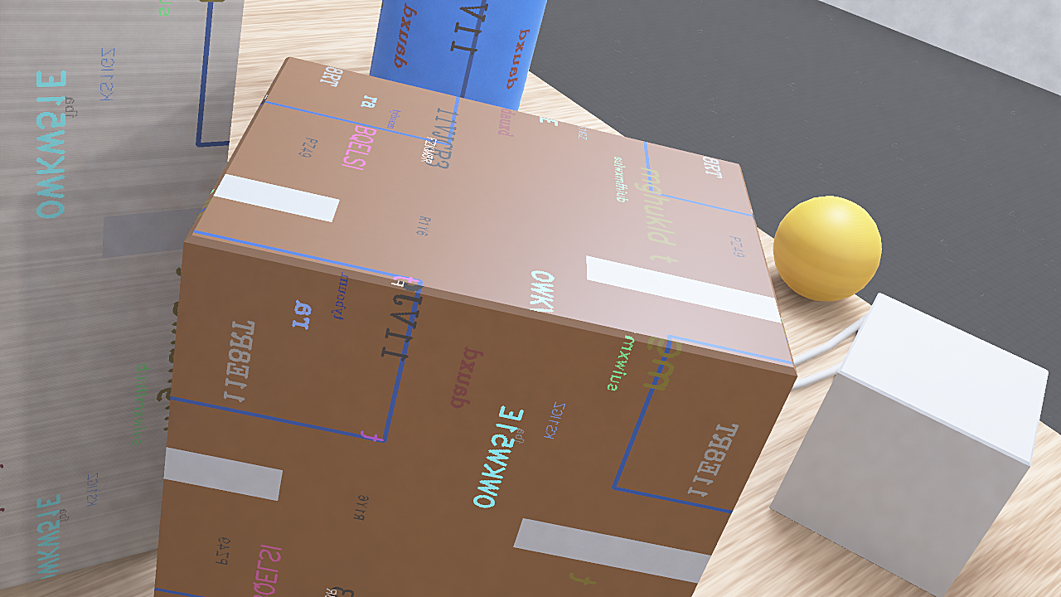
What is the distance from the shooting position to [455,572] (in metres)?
0.184

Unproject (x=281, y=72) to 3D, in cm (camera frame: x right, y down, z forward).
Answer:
(-4.4, -4.0, 19.7)

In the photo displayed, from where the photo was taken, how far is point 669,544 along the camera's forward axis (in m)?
0.179

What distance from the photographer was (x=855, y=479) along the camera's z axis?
0.317m

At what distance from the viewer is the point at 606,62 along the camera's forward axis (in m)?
2.499

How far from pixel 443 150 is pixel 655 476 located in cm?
6.4

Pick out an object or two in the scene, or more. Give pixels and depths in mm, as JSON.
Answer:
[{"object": "ball", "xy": [827, 249], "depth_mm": 417}]

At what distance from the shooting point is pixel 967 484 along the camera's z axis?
301 millimetres

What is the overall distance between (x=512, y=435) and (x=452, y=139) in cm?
5.4

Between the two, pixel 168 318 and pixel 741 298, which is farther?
pixel 168 318

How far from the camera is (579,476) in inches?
6.74

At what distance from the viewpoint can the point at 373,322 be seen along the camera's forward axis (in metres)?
0.156

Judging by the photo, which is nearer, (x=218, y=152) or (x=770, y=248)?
(x=218, y=152)

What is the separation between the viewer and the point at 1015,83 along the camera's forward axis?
3.121 metres

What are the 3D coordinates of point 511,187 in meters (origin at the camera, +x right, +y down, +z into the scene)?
(-0.003, -0.018, 0.183)

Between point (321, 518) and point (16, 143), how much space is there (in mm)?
82

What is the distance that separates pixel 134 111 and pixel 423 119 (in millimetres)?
51
